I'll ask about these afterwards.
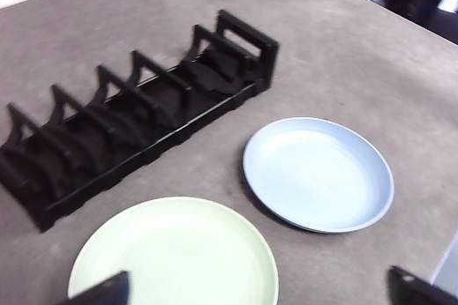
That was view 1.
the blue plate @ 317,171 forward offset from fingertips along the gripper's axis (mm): 418
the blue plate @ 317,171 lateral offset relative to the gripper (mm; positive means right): 79
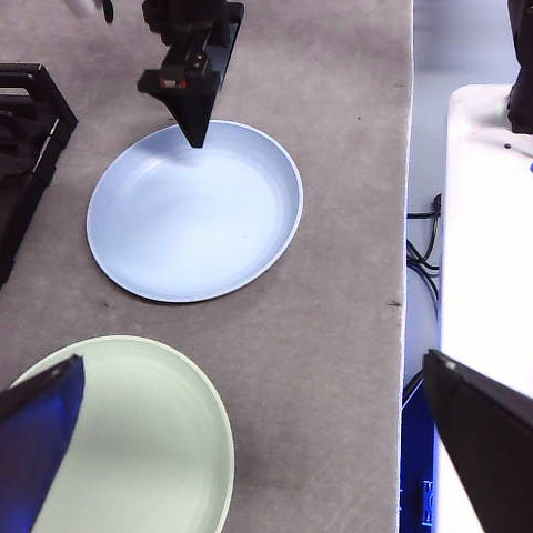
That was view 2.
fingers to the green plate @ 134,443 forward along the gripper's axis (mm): 196
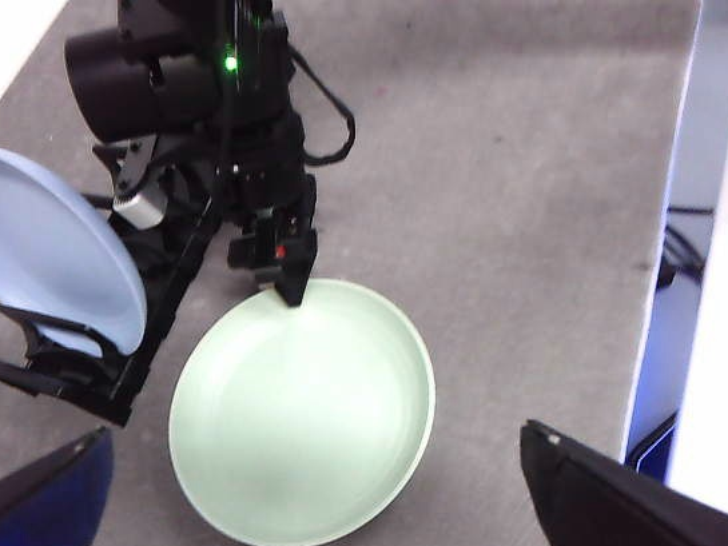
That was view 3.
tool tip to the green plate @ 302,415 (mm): 321
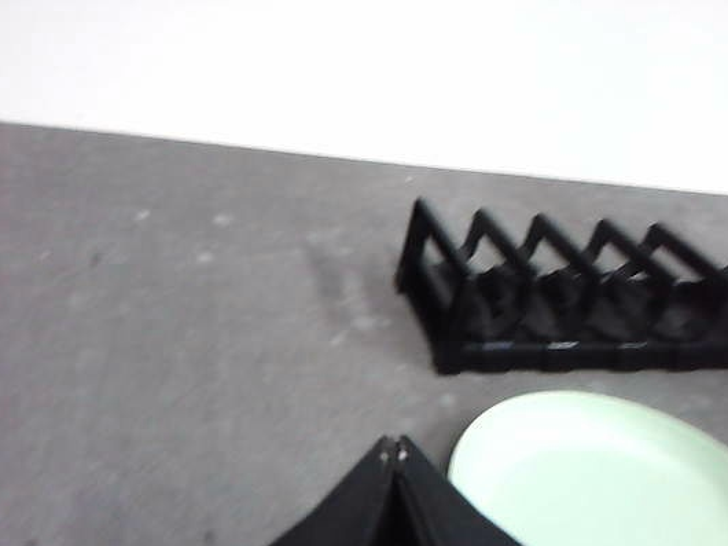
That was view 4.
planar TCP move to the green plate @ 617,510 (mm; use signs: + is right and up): (123, -142)
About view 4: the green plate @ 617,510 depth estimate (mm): 346
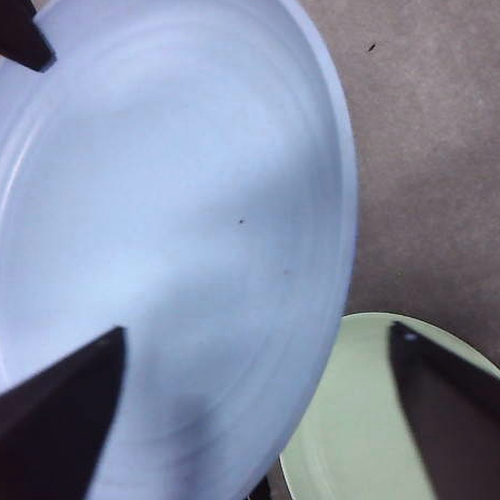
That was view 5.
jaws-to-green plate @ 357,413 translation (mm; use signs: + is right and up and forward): (74, -174, 179)
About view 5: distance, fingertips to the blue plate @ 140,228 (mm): 62
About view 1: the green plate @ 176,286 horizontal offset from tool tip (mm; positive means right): -86
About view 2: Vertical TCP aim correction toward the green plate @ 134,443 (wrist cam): down
